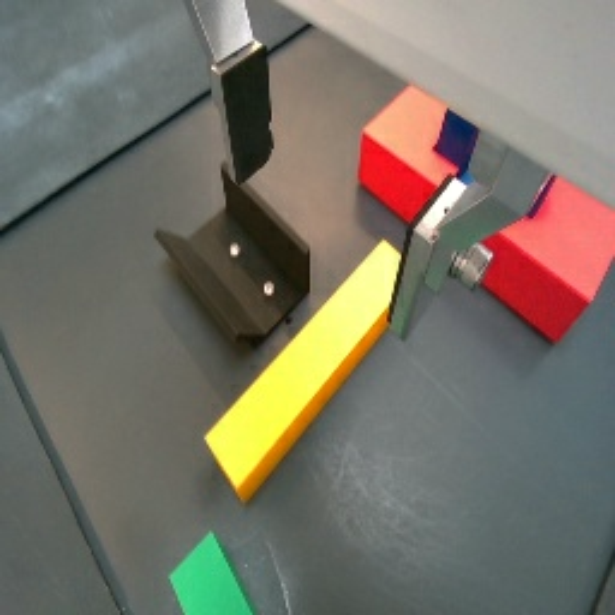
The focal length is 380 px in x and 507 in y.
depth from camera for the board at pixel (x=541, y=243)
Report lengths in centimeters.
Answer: About 31.4 cm.
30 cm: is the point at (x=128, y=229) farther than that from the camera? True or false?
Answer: True
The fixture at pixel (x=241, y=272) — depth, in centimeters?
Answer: 36.3 cm.
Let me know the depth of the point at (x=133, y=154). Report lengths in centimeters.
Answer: Its depth is about 44.8 cm.
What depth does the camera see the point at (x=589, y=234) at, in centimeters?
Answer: Looks like 31.9 cm.
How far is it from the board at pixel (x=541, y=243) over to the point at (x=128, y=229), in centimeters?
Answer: Somewhere around 39.7 cm.
